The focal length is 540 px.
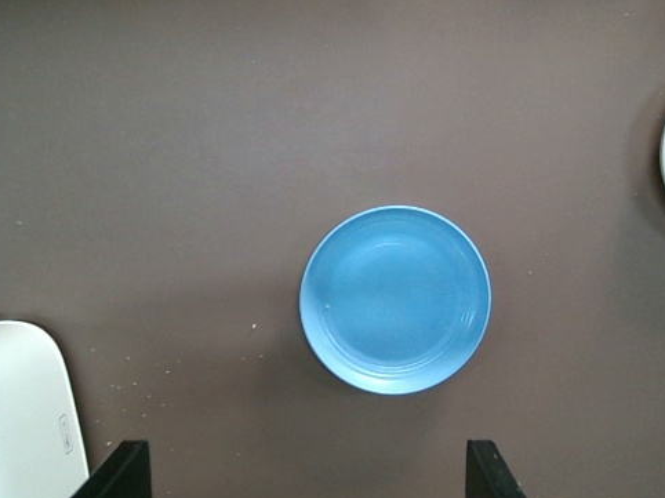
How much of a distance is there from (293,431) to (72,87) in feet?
1.384

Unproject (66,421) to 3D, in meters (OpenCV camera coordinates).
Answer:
(-0.261, 0.170, 0.529)

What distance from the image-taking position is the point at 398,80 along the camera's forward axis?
1.814ft

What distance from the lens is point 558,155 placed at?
1.868 feet

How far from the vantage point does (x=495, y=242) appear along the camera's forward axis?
1.885 feet

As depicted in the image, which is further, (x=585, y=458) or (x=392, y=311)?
(x=585, y=458)

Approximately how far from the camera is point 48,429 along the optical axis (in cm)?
49.6

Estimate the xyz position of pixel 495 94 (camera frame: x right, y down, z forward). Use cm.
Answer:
(17.3, -16.3, 56.0)

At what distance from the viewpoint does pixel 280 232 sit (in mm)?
561

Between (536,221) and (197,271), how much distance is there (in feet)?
1.197

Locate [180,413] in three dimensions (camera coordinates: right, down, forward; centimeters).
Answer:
(-16.2, 17.5, 57.2)

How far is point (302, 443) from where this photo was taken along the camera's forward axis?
58.3cm

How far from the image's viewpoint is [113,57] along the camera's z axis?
535mm

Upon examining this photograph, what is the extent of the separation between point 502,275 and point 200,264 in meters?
0.323

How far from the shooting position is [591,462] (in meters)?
0.605

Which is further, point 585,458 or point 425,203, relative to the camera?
point 585,458

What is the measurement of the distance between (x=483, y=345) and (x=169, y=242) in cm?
35.5

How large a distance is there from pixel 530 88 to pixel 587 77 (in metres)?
0.064

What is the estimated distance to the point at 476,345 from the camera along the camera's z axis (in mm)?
555

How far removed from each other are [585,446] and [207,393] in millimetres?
430
